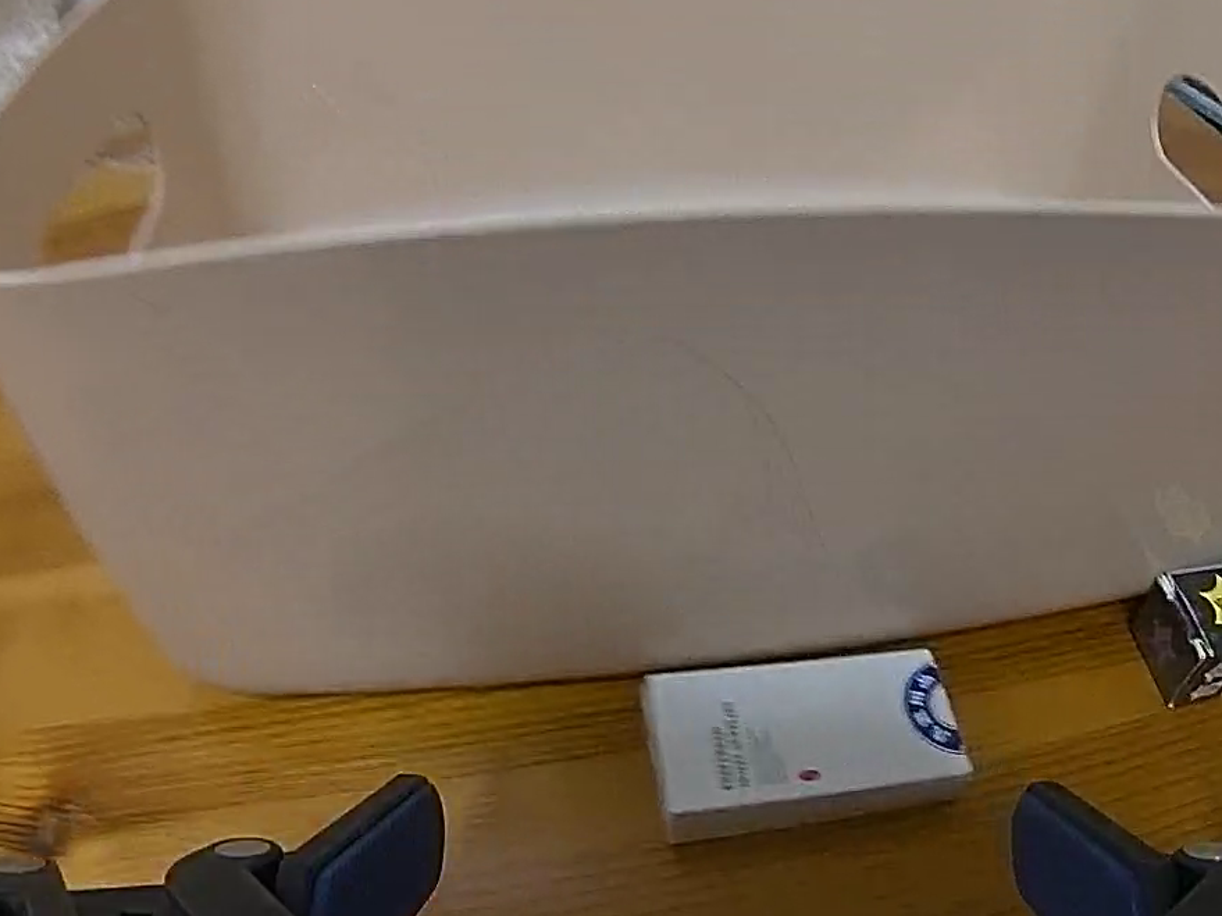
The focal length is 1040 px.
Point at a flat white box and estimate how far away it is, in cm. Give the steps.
Location: (808, 761)
Edges: (652, 761), (954, 712)
Apparent size = √((954 - 652)² + (761 - 712)²) = 306 px
Real size ≈ 6.0 cm
Distance = focal length × real size / apparent size = 1040 × 6.0 / 306 = 20.4 cm
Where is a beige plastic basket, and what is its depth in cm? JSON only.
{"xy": [676, 417], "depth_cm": 15.0}
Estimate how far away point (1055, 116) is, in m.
0.316
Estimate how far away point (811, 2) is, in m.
0.292
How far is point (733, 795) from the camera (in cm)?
18.7
